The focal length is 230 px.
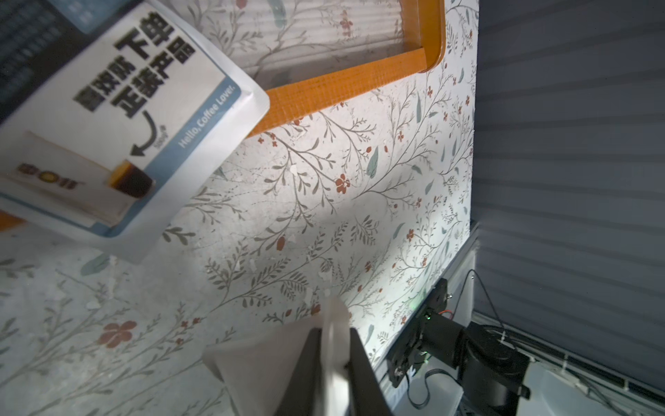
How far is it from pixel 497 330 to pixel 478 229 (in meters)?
0.267

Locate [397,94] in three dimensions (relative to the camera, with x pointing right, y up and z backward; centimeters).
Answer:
(7.4, 12.0, -26.3)

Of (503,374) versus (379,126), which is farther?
(503,374)

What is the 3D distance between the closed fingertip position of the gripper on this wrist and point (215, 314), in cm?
10.2

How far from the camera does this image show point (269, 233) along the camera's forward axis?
0.579 ft

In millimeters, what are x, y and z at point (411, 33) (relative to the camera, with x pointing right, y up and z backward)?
(83, 170, -243)

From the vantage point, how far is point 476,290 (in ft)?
2.116

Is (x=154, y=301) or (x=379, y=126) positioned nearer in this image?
(x=154, y=301)

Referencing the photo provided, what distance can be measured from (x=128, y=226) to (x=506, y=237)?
67.2cm

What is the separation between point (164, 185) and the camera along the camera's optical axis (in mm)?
96

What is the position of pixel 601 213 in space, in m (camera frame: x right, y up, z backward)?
(0.488, -0.009, -0.421)

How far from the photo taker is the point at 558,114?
0.416 meters

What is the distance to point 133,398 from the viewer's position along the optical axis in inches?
5.20

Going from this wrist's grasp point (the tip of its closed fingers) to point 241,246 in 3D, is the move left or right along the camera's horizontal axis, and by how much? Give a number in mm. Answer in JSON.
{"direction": "left", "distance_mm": 63}

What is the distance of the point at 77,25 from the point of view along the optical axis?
0.234ft

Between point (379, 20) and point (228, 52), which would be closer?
point (228, 52)

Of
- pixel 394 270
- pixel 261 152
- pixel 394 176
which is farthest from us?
pixel 394 270

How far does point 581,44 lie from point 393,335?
0.524m

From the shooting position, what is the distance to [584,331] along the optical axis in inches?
20.01

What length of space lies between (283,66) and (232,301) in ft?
0.519

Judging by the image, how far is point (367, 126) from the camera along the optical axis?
0.235 m

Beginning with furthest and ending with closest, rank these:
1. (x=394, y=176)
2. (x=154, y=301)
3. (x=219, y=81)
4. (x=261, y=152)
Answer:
(x=394, y=176) → (x=261, y=152) → (x=154, y=301) → (x=219, y=81)

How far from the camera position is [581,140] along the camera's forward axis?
1.336 feet

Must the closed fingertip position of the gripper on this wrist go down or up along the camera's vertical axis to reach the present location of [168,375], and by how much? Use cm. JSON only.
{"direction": "down", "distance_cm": 4.6}

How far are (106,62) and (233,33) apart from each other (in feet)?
0.269

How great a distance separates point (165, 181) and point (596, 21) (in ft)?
1.964

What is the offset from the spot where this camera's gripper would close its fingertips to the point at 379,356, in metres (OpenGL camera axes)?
(0.066, -0.144, -0.230)
